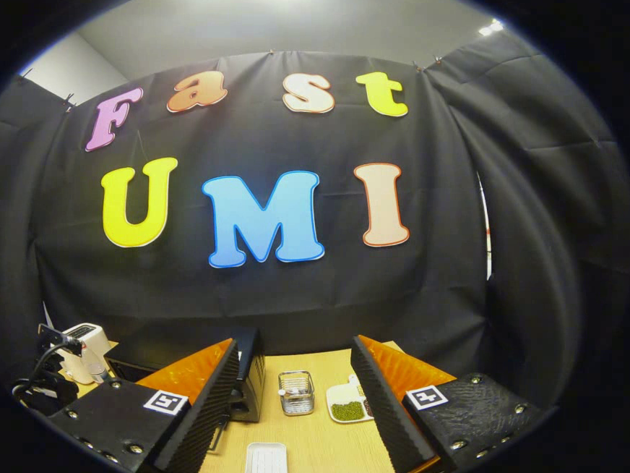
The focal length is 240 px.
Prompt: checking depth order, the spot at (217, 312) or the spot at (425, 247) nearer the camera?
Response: The spot at (217, 312).

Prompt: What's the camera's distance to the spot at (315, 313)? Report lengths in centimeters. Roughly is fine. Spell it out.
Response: Sixty-six centimetres.

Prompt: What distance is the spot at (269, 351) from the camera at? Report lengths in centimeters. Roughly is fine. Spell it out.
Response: Sixty-four centimetres.

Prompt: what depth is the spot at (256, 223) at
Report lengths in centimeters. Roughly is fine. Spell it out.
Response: Sixty-five centimetres.

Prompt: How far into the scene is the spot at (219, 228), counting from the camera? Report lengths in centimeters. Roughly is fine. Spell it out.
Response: Sixty-three centimetres.

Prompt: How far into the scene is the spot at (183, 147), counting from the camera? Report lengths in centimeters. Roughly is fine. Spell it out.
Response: Sixty centimetres.

